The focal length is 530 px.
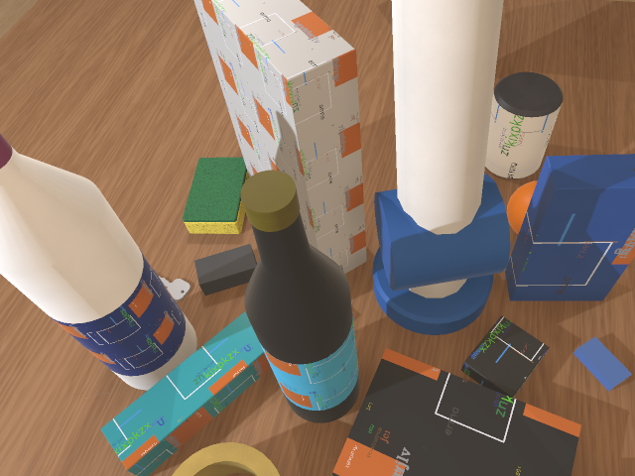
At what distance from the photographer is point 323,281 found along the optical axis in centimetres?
34.4

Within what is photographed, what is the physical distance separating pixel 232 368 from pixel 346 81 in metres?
0.285

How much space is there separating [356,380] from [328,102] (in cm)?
25.0

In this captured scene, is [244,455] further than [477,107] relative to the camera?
Yes

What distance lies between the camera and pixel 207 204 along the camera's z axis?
0.640 meters

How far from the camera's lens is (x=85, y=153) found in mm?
759

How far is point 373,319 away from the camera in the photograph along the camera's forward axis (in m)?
0.564

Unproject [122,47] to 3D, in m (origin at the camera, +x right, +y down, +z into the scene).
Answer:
(-0.330, -0.323, 0.902)

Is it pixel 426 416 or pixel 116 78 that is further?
pixel 116 78

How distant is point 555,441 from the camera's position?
0.447 m

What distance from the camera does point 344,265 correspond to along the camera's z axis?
0.585 m

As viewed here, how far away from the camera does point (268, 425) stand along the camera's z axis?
511 mm

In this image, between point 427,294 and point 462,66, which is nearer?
point 462,66

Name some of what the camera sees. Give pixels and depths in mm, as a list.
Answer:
- bottle [71, 258]: 363 mm
- box [504, 358]: 502 mm
- can [521, 123]: 576 mm

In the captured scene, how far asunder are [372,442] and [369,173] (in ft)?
1.130

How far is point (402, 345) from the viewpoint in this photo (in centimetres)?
54.3

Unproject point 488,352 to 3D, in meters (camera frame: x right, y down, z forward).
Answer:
(0.165, 0.111, 0.507)

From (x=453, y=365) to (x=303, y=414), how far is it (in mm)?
158
